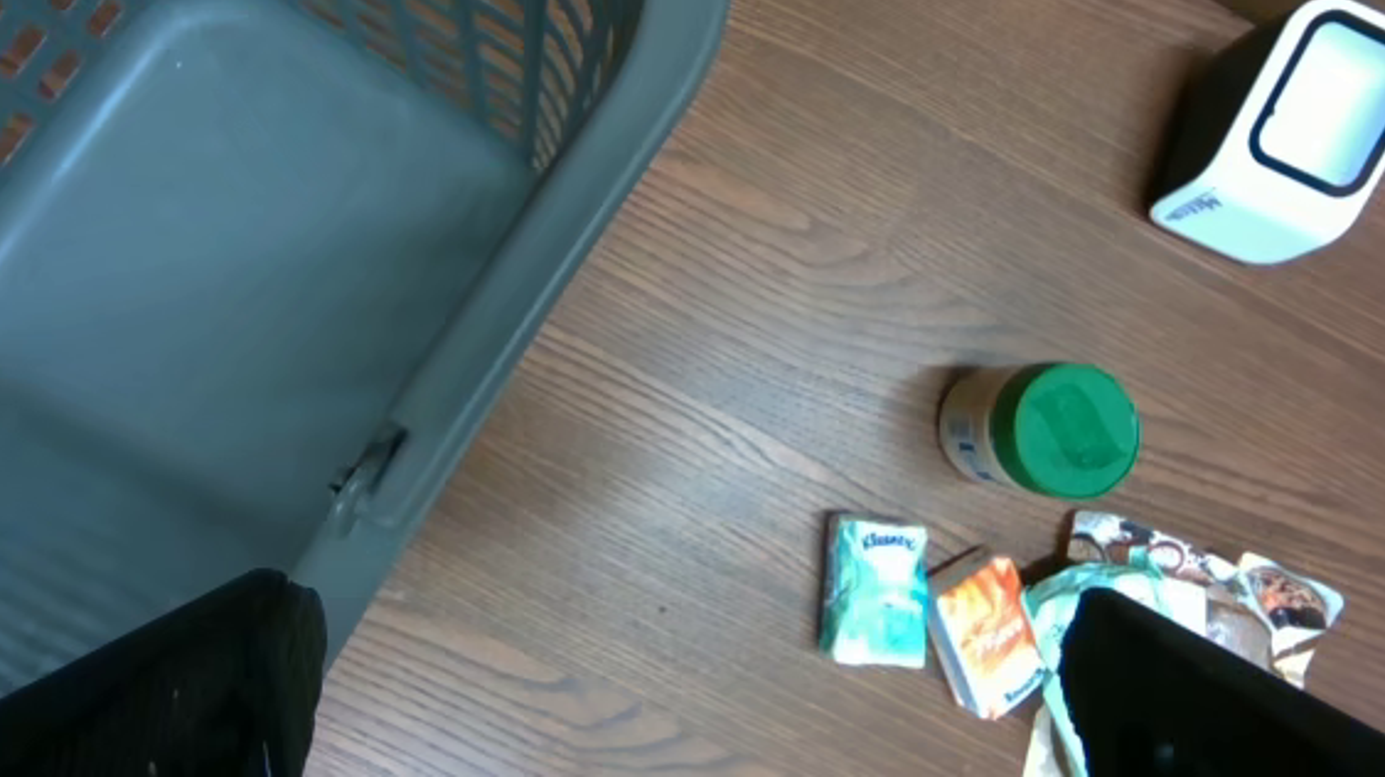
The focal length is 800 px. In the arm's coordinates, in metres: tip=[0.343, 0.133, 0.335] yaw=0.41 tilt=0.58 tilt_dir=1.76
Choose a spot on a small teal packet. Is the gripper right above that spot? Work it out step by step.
Small teal packet: at (874, 579)
Going straight down, the gripper lands at: (588, 461)
Gap right in the picture ≈ 0.147 m
Gap up in the picture ≈ -0.057 m
Picture right, in the arm's axes = (cos(yaw), sin(yaw)) = (cos(0.41), sin(0.41)) = (0.917, 0.399)
Picture up, in the arm's axes = (-sin(yaw), cos(yaw)) = (-0.399, 0.917)
Move = gap right * picture right + gap up * picture up = 0.147 * (0.917, 0.399) + (-0.057) * (-0.399, 0.917) = (0.158, 0.006) m
Goal = tip + move = (0.343, 0.133) + (0.158, 0.006) = (0.501, 0.139) m
Distance to move = sqrt(0.158^2 + 0.006^2) = 0.158 m
Lined up (within 0.02 m)? 0.158 >= 0.02, so no
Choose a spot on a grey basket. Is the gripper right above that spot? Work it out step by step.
Grey basket: at (284, 111)
Going straight down, the gripper lands at: (588, 461)
Gap right in the picture ≈ -0.159 m
Gap up in the picture ≈ 0.175 m
Picture right, in the arm's axes = (cos(yaw), sin(yaw)) = (cos(0.41), sin(0.41)) = (0.917, 0.399)
Picture up, in the arm's axes = (-sin(yaw), cos(yaw)) = (-0.399, 0.917)
Move = gap right * picture right + gap up * picture up = -0.159 * (0.917, 0.399) + 0.175 * (-0.399, 0.917) = (-0.216, 0.097) m
Goal = tip + move = (0.343, 0.133) + (-0.216, 0.097) = (0.127, 0.230) m
Distance to move = sqrt((-0.216)^2 + 0.097^2) = 0.237 m
Lined up (within 0.02 m)? 0.237 >= 0.02, so no
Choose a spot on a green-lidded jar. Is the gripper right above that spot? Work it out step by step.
Green-lidded jar: at (1039, 421)
Going straight down, the gripper lands at: (588, 461)
Gap right in the picture ≈ 0.208 m
Gap up in the picture ≈ 0.025 m
Picture right, in the arm's axes = (cos(yaw), sin(yaw)) = (cos(0.41), sin(0.41)) = (0.917, 0.399)
Picture up, in the arm's axes = (-sin(yaw), cos(yaw)) = (-0.399, 0.917)
Move = gap right * picture right + gap up * picture up = 0.208 * (0.917, 0.399) + 0.025 * (-0.399, 0.917) = (0.181, 0.106) m
Goal = tip + move = (0.343, 0.133) + (0.181, 0.106) = (0.524, 0.239) m
Distance to move = sqrt(0.181^2 + 0.106^2) = 0.210 m
Lined up (within 0.02 m)? 0.210 >= 0.02, so no
